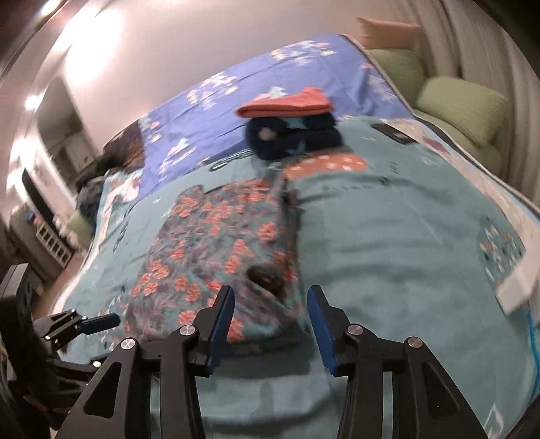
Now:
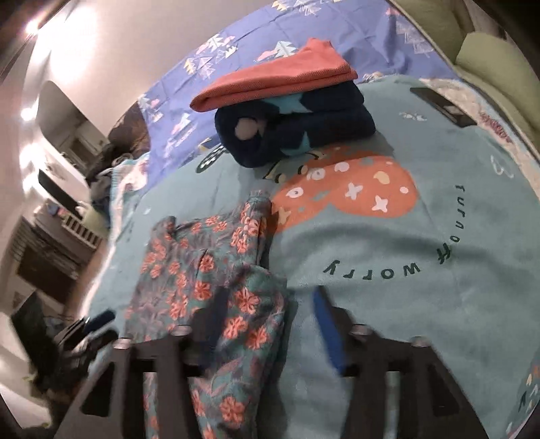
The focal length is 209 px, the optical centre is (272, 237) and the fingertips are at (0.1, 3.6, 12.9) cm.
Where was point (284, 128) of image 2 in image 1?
[288, 137]
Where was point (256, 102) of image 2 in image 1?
[275, 118]
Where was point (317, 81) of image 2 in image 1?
[313, 110]
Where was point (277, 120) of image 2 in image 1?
[283, 133]
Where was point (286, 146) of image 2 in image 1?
[289, 147]
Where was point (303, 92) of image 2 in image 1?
[304, 116]
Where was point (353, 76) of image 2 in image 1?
[333, 110]
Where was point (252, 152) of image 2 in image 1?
[267, 150]
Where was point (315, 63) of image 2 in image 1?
[312, 101]
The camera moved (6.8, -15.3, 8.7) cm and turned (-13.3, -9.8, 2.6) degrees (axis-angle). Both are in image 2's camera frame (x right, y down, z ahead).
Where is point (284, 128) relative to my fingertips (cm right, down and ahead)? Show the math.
Same point in image 1: (288, 137)
Lens distortion: too large to triangulate
Depth by eye ≈ 22.0 cm
Right of the camera ≈ 1.3 cm
Down from the camera ≈ -12.9 cm
Offset = (right, down, depth) - fingertips = (1.3, -12.9, 22.0) - (0.1, 3.6, 12.9) = (1.2, -16.5, 9.1) cm
Between the fingers? no
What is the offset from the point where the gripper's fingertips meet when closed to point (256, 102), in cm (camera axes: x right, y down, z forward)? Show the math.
Same point in image 1: (275, 118)
Lens distortion: too large to triangulate
Depth by eye ≈ 20.1 cm
Right of the camera ≈ -1.9 cm
Down from the camera ≈ -15.5 cm
Offset = (right, down, depth) - fingertips = (-1.9, -15.5, 20.1) - (0.1, 3.6, 12.9) = (-2.0, -19.1, 7.2) cm
Between the fingers? no
